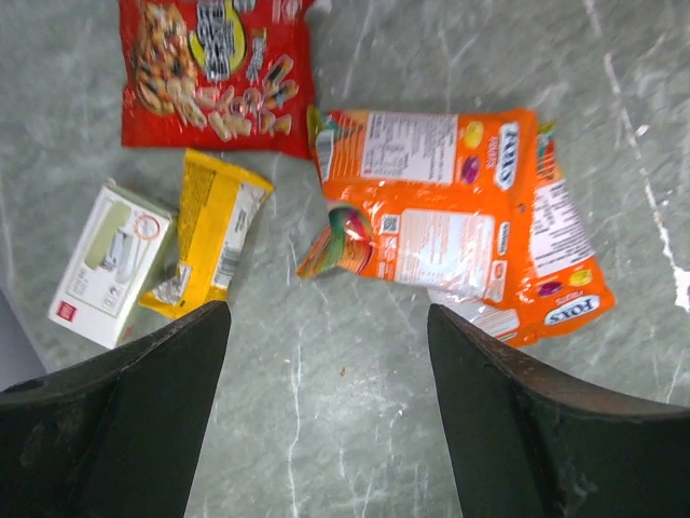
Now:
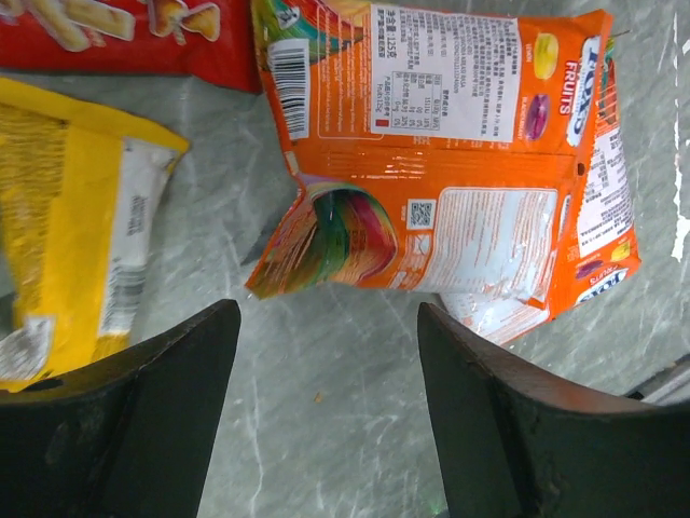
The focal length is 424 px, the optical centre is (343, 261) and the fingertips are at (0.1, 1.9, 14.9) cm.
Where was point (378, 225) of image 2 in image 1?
[361, 228]
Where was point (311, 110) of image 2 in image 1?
[331, 166]
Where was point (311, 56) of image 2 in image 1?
[334, 138]
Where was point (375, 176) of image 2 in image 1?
[363, 201]
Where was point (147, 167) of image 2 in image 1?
[249, 197]
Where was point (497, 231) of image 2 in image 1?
[446, 240]
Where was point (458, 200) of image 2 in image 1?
[415, 217]
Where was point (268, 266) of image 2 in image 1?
[310, 260]
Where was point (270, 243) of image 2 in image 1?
[312, 247]
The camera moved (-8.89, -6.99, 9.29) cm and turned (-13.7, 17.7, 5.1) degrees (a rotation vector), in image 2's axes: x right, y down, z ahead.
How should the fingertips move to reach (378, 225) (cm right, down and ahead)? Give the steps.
Match in image 1: (361, 228)
Lens distortion: small
With the camera's turn undone = (361, 228) rotated by (13.7, -17.7, -5.1) degrees = (216, 123)
Parallax in x = 216 − 378 = -162 px
Pixels from centre = 216 − 343 = -127 px
Depth = (focal length × move right − pixels from centre × move ahead) ÷ parallax = (424 × (-8.89) − (-127) × 9.29) ÷ (-162) = (-3769.36 − (-1179.83)) ÷ (-162) = -2589.53 ÷ (-162) = 16.0 cm
Right of the camera = (x − centre x) × depth ÷ focal length = (378 − 343) × 16.0 ÷ 424 = 1.3 cm
Down from the camera = (y − centre y) × depth ÷ focal length = (225 − 261) × 16.0 ÷ 424 = -1.4 cm
From the fingertips = (right, down, depth) − fingertips = (1.3, -1.4, 16.0) − (0.1, 1.9, 14.9) = (1.2, -3.3, 1.1) cm
Between the fingers? no
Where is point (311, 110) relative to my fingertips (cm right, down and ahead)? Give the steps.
Match in image 1: (331, 166)
Lens distortion: small
With the camera's turn undone = (331, 166) rotated by (13.7, -17.7, -5.1) degrees = (171, 48)
Parallax in x = 171 − 311 = -140 px
Pixels from centre = 171 − 343 = -172 px
Depth = (focal length × move right − pixels from centre × move ahead) ÷ parallax = (424 × (-8.89) − (-172) × 9.29) ÷ (-140) = (-3769.36 − (-1597.88)) ÷ (-140) = -2171.48 ÷ (-140) = 15.5 cm
Right of the camera = (x − centre x) × depth ÷ focal length = (311 − 343) × 15.5 ÷ 424 = -1.2 cm
Down from the camera = (y − centre y) × depth ÷ focal length = (110 − 261) × 15.5 ÷ 424 = -5.5 cm
From the fingertips = (right, down, depth) − fingertips = (-1.2, -5.5, 15.5) − (0.1, 1.9, 14.9) = (-1.3, -7.4, 0.6) cm
Between the fingers? no
